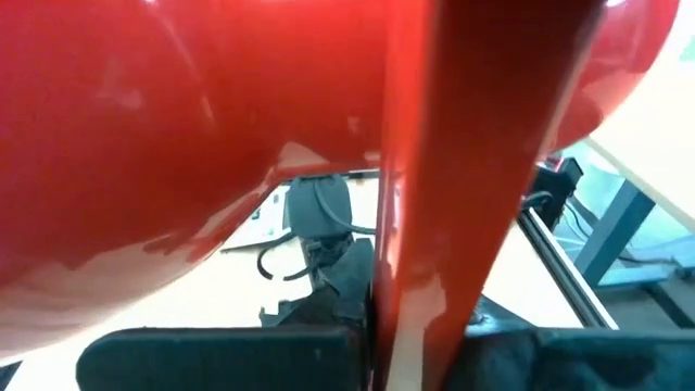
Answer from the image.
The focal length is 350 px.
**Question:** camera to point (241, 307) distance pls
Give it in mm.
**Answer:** 431

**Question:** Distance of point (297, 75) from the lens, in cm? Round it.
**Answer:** 7

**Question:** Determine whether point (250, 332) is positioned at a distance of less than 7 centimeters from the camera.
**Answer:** yes

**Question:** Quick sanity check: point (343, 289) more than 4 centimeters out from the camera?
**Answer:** yes

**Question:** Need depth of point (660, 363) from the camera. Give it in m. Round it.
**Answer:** 0.03

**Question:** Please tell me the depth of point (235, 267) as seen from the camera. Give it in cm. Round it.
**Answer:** 47

